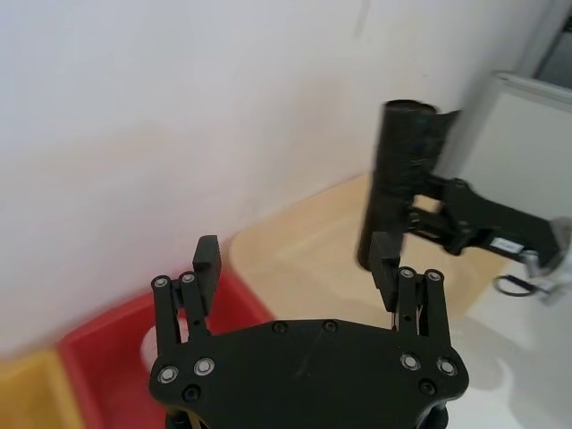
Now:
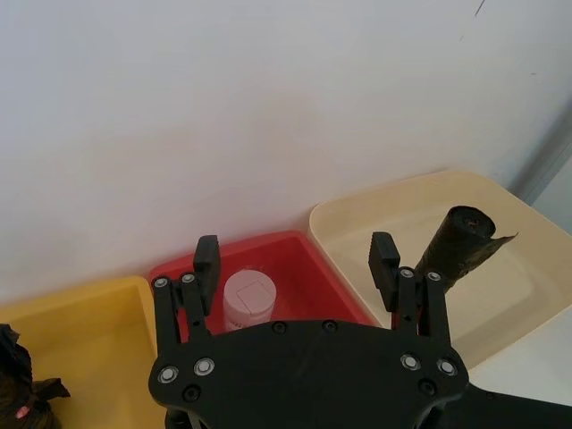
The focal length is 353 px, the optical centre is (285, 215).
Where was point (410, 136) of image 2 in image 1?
[317, 151]
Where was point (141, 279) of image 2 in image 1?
[50, 353]
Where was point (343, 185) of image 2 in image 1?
[259, 209]
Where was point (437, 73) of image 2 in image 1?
[330, 91]
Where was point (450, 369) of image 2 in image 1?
on the gripper
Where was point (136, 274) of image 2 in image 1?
[43, 349]
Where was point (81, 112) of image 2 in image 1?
out of view
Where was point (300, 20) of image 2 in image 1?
[172, 66]
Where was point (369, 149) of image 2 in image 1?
[278, 171]
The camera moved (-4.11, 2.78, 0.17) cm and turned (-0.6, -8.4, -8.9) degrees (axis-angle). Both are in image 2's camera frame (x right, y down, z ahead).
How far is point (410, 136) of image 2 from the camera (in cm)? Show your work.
In image 1: (317, 151)
Lens distortion: small
Without the rotation = (317, 151) rotated by (0.6, 8.4, 8.9) degrees = (380, 155)
Parallax in x = 380 - 410 = -30 px
Pixels from centre = 380 - 285 = 95 px
Depth = (focal length * move right - pixels from centre * move ahead) / parallax = (353 * (-4.11) - 95 * 0.17) / (-30) = (-1450.83 - 16.15) / (-30) = -1466.98 / (-30) = 48.9 cm
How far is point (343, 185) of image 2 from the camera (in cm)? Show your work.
In image 1: (259, 209)
Lens distortion: small
Without the rotation = (259, 209) rotated by (0.6, 8.4, 8.9) degrees = (312, 205)
Parallax in x = 312 - 343 = -31 px
Pixels from centre = 312 - 285 = 27 px
Depth = (focal length * move right - pixels from centre * move ahead) / parallax = (353 * (-4.11) - 27 * 0.17) / (-31) = (-1450.83 - 4.59) / (-31) = -1455.42 / (-31) = 46.9 cm
